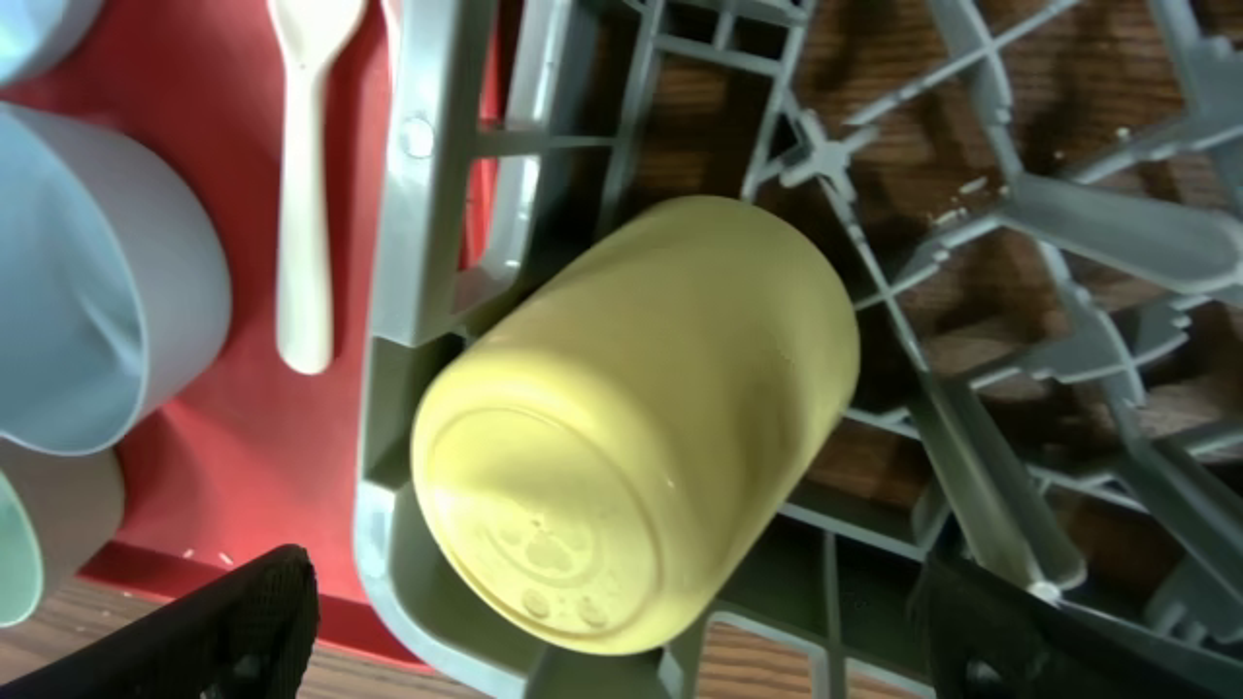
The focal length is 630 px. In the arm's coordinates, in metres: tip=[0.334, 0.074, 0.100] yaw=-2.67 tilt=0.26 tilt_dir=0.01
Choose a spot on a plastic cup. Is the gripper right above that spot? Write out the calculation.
Plastic cup: pixel (632, 420)
Spot straight below the gripper: (618, 567)
Error right in the image ≈ 0.002 m
Error up in the image ≈ 0.024 m
Image right, in the arm's axes = (cos(yaw), sin(yaw)) = (cos(-2.67), sin(-2.67)) = (-0.891, -0.454)
Image up, in the arm's axes = (-sin(yaw), cos(yaw)) = (0.454, -0.891)
Move = error right × image right + error up × image up = 0.002 × (-0.891, -0.454) + 0.024 × (0.454, -0.891) = (0.009, -0.022) m
New position = tip + move = (0.334, 0.074) + (0.009, -0.022) = (0.343, 0.052) m
Length of the move = √(0.009² + (-0.022)²) = 0.024 m
Lined up (within 0.02 m)? 0.024 ≥ 0.02, so no
